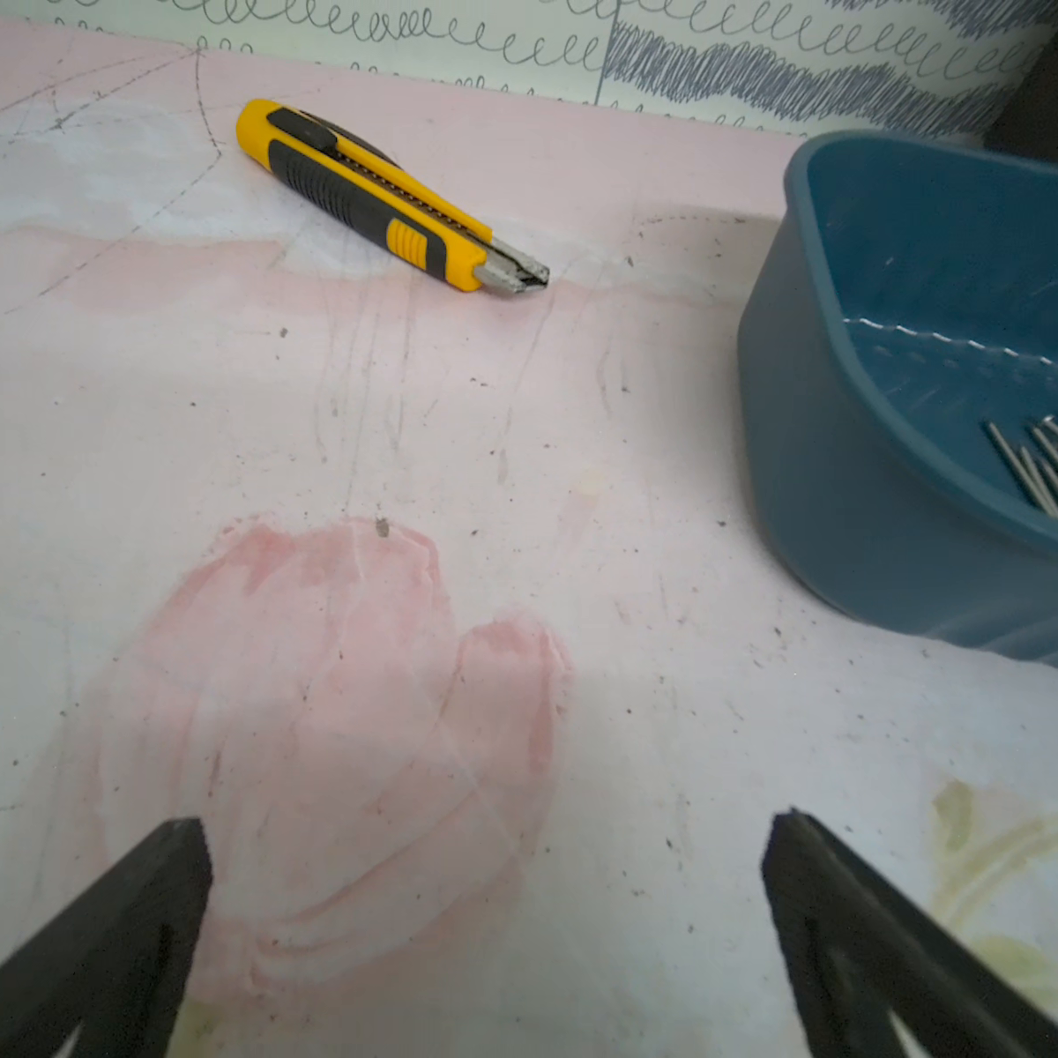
The width of the yellow utility knife at (384, 196) is 3 cm.
